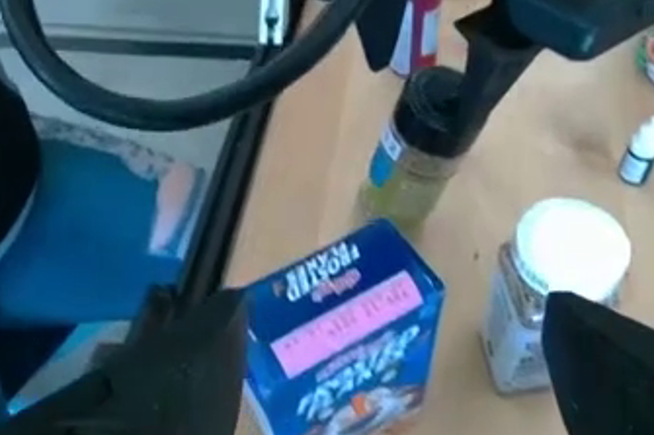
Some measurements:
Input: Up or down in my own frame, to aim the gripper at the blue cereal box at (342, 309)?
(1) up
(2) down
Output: 2
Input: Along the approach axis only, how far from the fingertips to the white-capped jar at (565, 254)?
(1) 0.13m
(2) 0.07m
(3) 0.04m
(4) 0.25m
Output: 1
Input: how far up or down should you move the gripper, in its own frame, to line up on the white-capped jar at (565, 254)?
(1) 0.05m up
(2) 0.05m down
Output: 2
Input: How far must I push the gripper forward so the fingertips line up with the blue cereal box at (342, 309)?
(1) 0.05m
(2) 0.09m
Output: 2
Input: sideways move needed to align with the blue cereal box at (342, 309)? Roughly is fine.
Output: 0.01m to the left
